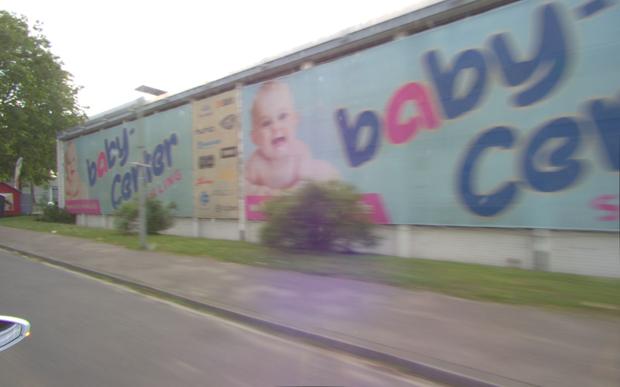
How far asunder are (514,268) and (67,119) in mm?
39590

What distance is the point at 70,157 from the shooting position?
2719cm

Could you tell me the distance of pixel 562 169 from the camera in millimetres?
8106

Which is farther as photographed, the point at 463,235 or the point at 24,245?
the point at 24,245

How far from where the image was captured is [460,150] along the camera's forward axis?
31.0 feet

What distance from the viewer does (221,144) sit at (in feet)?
51.8

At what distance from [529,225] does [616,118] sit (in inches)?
120

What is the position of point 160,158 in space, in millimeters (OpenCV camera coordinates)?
(-8956, -2365, 18994)

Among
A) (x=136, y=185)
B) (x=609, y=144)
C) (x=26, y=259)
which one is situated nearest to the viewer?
(x=609, y=144)

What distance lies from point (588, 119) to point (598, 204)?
204 centimetres

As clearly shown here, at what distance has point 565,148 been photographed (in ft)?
26.5

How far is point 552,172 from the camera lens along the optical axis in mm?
8217

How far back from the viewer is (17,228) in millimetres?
16486

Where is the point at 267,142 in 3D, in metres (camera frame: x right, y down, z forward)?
(-1.88, -2.44, 14.00)

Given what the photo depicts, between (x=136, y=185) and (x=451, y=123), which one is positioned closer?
(x=451, y=123)

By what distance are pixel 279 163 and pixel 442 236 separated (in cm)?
708

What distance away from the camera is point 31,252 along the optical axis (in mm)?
9453

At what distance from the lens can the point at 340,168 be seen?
1189cm

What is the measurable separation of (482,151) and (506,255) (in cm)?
297

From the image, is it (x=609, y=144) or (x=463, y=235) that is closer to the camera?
(x=609, y=144)

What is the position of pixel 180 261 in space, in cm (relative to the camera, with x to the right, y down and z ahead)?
(-312, 144, 759)

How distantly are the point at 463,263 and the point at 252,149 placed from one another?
9.72 m

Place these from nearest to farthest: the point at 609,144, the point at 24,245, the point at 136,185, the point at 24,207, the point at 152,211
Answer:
the point at 609,144 < the point at 24,245 < the point at 152,211 < the point at 136,185 < the point at 24,207
